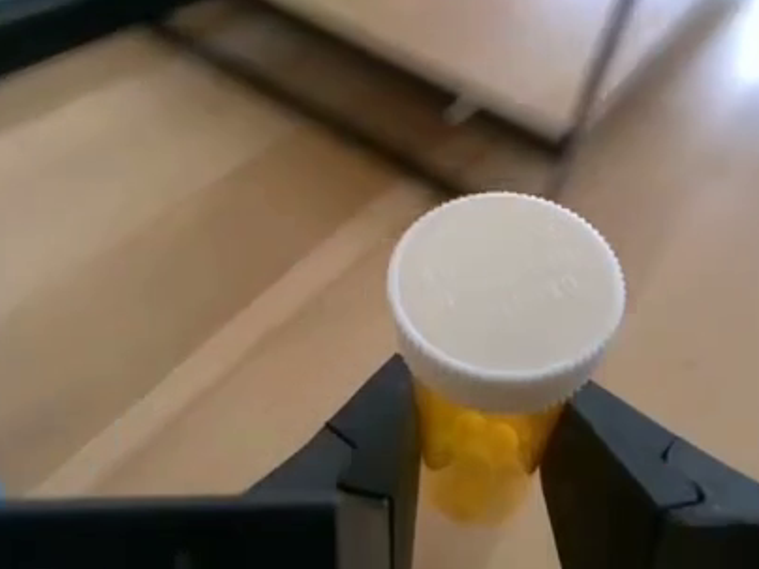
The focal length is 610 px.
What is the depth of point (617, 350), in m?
0.20
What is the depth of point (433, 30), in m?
0.23
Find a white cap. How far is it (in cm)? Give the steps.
Location: (508, 286)
Edge pixels: (398, 243), (600, 355)
Apparent span = √((600 − 398)² + (355 − 243)²) = 231 px
Physical span ≈ 2.7 cm
Distance from the camera = focal length × physical span ÷ apparent span = 610 × 2.7 ÷ 231 = 7.1 cm
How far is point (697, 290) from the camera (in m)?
0.23
